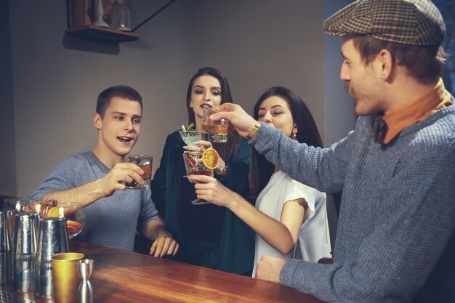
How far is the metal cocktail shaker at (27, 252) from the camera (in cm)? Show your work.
Edges: (27, 212), (22, 292)
Physical span: about 22.9 cm
Apparent span = sqrt((27 - 22)^2 + (292 - 212)^2) = 80 px
Focal length: about 440 px
Distance = focal length * physical span / apparent span = 440 * 22.9 / 80 = 126.0 cm
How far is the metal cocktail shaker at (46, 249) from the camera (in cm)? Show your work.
Edges: (55, 217), (48, 299)
Physical span: about 22.2 cm
Apparent span = sqrt((55 - 48)^2 + (299 - 217)^2) = 82 px
Distance = focal length * physical span / apparent span = 440 * 22.2 / 82 = 119.1 cm
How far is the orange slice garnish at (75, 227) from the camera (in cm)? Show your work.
Edges: (66, 226), (82, 226)
Physical span: about 5.5 cm
Apparent span = 82 - 66 = 16 px
Distance = focal length * physical span / apparent span = 440 * 5.5 / 16 = 151.2 cm
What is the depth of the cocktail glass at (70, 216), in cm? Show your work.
Edges: (45, 217), (84, 217)
Physical span: about 13.6 cm
Apparent span = 84 - 45 = 39 px
Distance = focal length * physical span / apparent span = 440 * 13.6 / 39 = 153.4 cm
